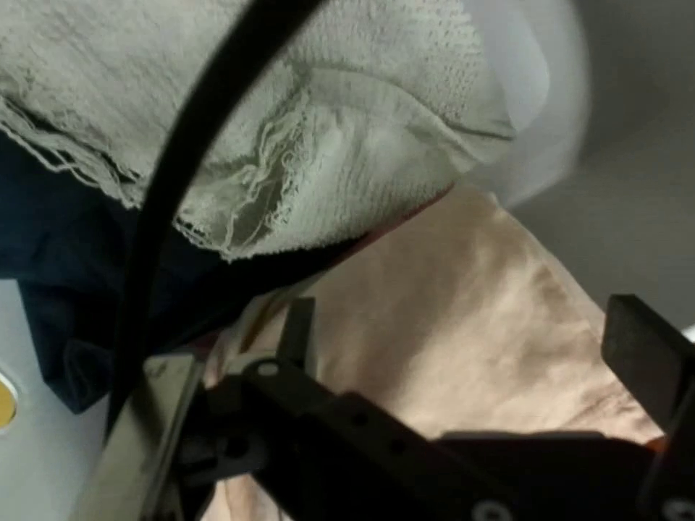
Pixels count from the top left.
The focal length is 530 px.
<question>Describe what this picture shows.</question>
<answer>A close view past a black gripper and a curving cable shows several rumpled cloths lying together on a pale grey surface.</answer>
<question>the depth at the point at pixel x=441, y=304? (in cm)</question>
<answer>19.7 cm</answer>
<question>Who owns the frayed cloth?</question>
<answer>The photo can't tell me that.</answer>
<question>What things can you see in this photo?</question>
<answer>A whitish frayed cloth, a dark blue cloth, a peach-coloured cloth, a black cable, part of a yellow round thing and a black gripper.</answer>
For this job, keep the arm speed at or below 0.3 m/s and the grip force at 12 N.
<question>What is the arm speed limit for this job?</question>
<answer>0.3 m/s.</answer>
